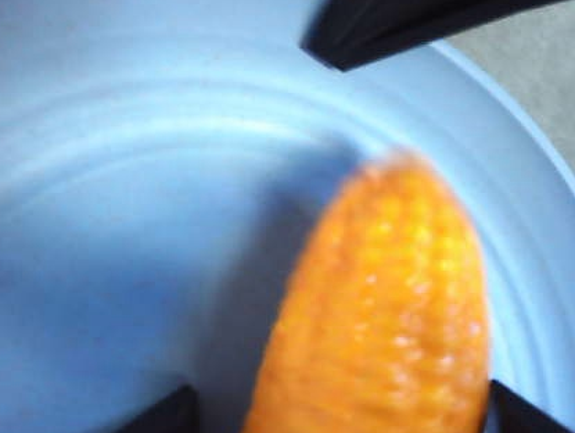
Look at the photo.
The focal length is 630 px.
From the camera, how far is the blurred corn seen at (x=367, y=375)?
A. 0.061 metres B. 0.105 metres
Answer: B
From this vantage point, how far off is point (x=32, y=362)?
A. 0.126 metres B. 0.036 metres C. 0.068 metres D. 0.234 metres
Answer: A
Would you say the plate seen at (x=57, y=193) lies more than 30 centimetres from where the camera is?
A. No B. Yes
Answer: A
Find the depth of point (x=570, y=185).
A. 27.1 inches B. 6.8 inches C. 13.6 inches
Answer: B
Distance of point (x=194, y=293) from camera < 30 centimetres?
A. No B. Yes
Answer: B
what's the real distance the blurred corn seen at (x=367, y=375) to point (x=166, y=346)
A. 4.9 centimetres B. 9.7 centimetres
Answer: A
